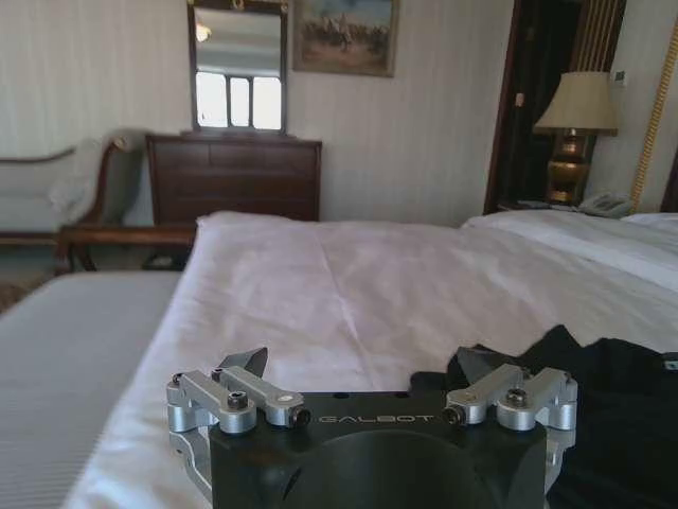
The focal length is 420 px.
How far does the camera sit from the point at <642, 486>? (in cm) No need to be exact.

36 centimetres.

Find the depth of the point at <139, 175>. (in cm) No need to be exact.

294 centimetres.

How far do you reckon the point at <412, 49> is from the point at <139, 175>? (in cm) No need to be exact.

226 centimetres.

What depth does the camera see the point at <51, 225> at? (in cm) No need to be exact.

246 centimetres.

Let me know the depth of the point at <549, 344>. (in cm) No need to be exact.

52 centimetres.

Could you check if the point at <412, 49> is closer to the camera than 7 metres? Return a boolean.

True

